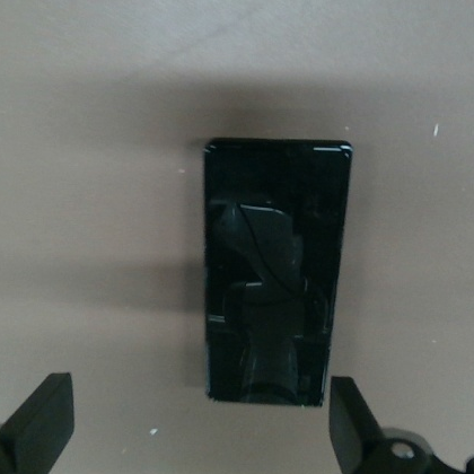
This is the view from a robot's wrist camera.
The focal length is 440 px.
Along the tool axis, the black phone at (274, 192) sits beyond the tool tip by 5.4 cm.
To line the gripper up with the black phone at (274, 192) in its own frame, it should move 3.1 cm right and 7.1 cm up.
